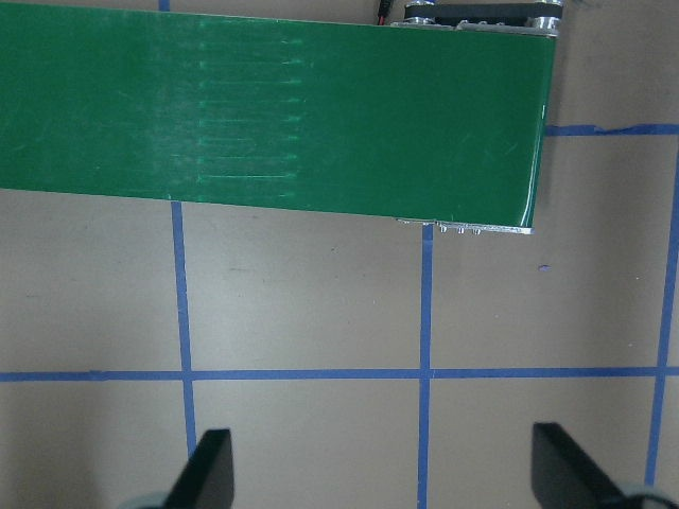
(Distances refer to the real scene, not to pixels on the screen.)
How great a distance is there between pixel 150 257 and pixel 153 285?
0.029m

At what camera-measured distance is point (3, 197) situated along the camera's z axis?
48.0cm

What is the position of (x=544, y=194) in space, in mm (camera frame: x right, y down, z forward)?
(194, -55, 478)

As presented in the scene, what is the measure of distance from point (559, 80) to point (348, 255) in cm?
25.9

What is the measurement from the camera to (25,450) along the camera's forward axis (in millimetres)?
527

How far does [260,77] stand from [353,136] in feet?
0.291

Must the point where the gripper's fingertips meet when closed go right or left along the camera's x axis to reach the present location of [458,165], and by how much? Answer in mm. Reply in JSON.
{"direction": "right", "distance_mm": 82}

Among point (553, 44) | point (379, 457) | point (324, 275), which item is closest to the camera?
point (553, 44)

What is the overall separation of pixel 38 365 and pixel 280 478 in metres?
0.281

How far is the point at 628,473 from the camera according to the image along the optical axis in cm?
52.5

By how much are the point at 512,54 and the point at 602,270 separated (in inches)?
9.35

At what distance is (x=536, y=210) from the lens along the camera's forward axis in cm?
48.0

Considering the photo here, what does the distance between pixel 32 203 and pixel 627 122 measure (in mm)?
582

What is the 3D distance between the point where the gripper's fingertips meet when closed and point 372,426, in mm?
381

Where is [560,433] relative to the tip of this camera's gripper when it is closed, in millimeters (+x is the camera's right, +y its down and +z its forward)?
(48, -10, -24)

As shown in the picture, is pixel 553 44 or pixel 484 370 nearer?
pixel 553 44

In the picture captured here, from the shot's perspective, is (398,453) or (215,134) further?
(398,453)

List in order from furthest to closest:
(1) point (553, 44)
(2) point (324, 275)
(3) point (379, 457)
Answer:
(3) point (379, 457) > (2) point (324, 275) > (1) point (553, 44)

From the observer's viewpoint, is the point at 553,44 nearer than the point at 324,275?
Yes

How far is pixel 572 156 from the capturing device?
0.471 metres

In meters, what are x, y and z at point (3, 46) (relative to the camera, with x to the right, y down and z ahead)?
(-0.279, -0.167, 0.396)

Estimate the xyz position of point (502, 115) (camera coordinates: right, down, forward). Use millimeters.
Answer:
(126, -110, 397)

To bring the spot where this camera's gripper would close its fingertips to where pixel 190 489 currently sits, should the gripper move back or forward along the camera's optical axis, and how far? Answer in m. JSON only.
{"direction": "back", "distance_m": 0.047}

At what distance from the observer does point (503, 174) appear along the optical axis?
1.323 ft

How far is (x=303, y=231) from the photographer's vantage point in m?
0.485

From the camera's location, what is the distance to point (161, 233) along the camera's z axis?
0.486 meters

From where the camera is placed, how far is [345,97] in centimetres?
39.8
